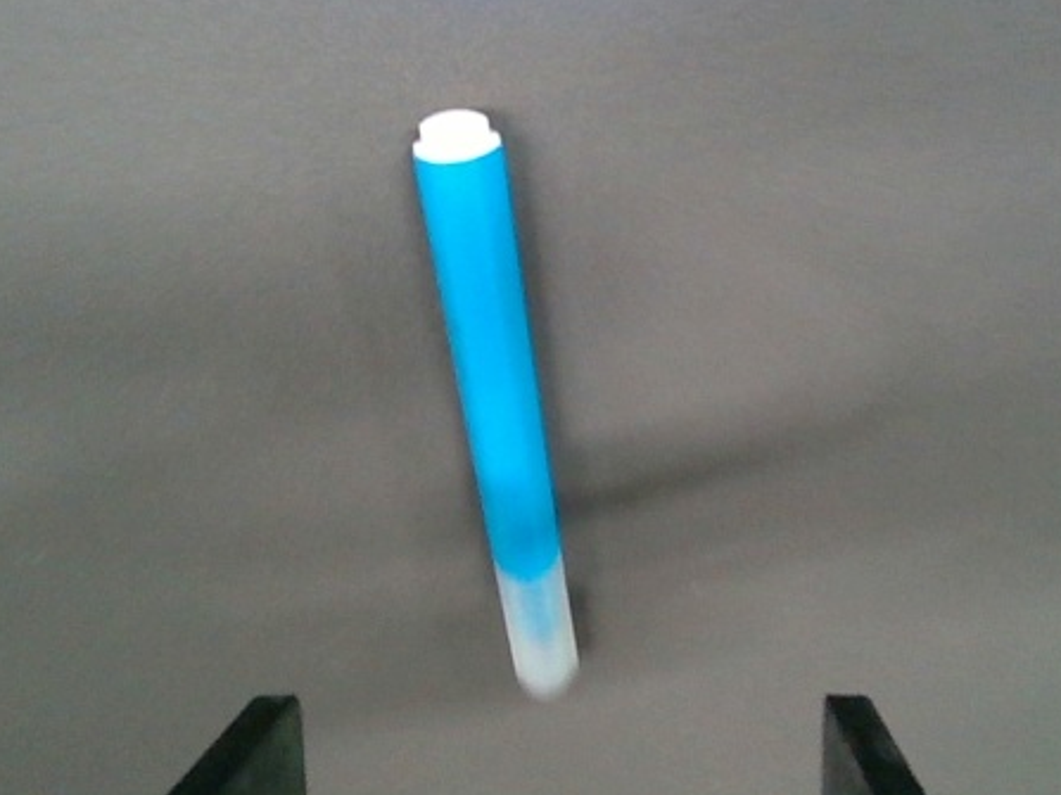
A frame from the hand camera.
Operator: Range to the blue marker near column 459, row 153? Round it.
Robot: 16 cm
